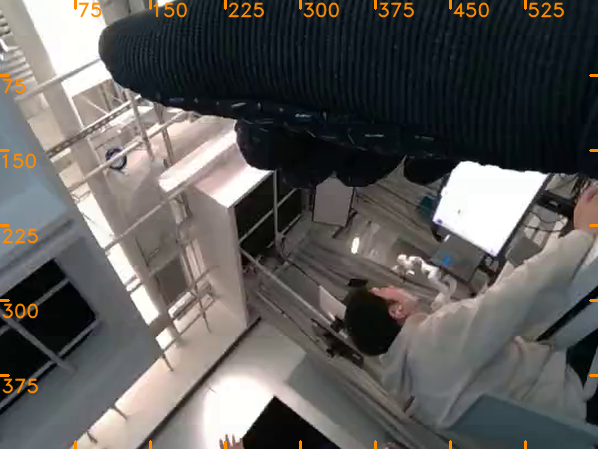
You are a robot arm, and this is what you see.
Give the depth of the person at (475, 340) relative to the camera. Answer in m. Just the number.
1.019
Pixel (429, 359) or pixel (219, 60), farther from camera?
pixel (429, 359)
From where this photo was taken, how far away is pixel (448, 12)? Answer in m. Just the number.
0.061
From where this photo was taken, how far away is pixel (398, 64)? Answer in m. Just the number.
0.064
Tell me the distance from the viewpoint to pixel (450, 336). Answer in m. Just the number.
1.057
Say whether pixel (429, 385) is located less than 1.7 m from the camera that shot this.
Yes
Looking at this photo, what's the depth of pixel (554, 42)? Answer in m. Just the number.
0.056
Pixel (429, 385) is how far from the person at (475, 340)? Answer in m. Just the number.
0.167
